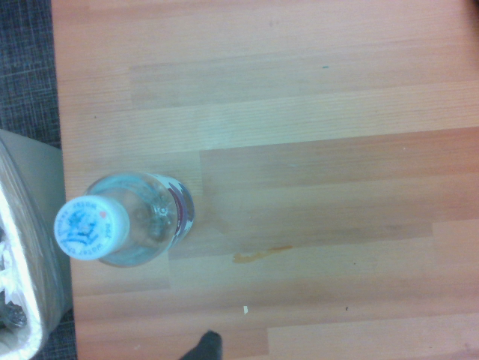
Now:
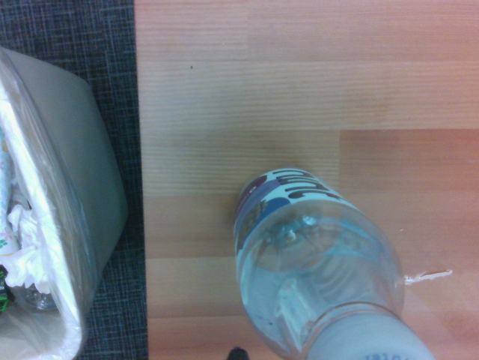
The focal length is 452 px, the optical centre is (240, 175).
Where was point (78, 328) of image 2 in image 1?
[39, 326]
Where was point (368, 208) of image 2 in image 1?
[225, 204]
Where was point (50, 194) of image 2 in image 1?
[19, 224]
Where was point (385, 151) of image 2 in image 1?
[231, 162]
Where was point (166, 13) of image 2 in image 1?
[77, 85]
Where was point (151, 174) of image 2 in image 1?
[71, 190]
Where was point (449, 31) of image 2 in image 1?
[264, 80]
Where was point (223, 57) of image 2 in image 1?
[115, 109]
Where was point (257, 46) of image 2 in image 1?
[138, 100]
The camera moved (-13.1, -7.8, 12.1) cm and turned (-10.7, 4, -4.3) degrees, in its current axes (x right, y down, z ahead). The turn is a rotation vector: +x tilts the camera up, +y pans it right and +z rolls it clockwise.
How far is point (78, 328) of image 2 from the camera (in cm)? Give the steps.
Match in image 1: (39, 326)
Lens distortion: small
Without the rotation = (39, 326) rotated by (10.7, -4, 4.3) degrees = (1, 224)
Shift in y = 224 - 328 = -104 px
Pixels from centre = 224 - 175 = 49 px
Depth = (focal length × move down - pixels from centre × move ahead) / shift = (452 × (-7.8) - 49 × 12.1) / (-104) = (-3525.6 - 592.9) / (-104) = -4118.5 / (-104) = 39.6 cm
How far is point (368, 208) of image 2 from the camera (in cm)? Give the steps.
Match in image 1: (225, 204)
Lens distortion: small
Without the rotation = (225, 204) rotated by (10.7, -4, 4.3) degrees = (194, 117)
Shift in x = 194 - 368 = -174 px
Pixels from centre = 194 - 240 = -46 px
Depth = (focal length × move right - pixels from centre × move ahead) / shift = (452 × (-13.1) - (-46) × 12.1) / (-174) = (-5921.2 - (-556.6)) / (-174) = -5364.6 / (-174) = 30.8 cm
